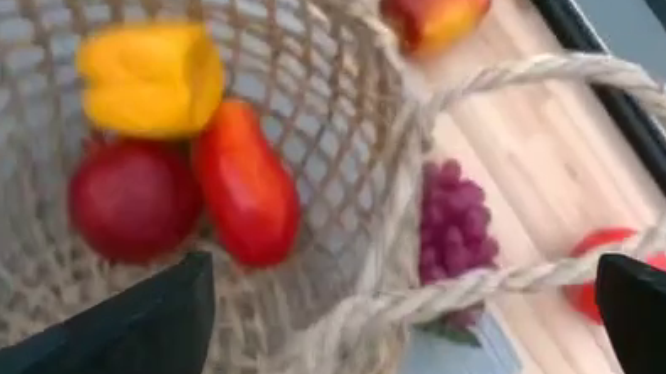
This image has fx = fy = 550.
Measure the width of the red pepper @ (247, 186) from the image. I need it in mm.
~55mm.

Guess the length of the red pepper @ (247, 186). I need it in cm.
~11cm.

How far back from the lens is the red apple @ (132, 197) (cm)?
~34cm.

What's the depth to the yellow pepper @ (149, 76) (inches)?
~12in.

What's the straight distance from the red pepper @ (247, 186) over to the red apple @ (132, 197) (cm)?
~7cm.

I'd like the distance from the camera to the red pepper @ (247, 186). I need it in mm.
~337mm.

